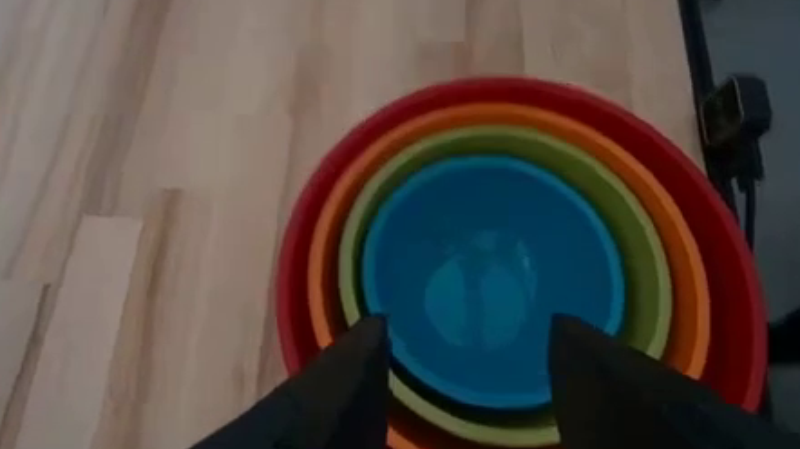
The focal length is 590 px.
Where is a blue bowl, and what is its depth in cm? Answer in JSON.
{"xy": [487, 248], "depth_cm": 37.2}
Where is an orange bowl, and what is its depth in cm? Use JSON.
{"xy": [688, 337], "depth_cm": 31.8}
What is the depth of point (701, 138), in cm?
48.1
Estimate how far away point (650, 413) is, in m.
0.070
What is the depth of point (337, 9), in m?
0.492
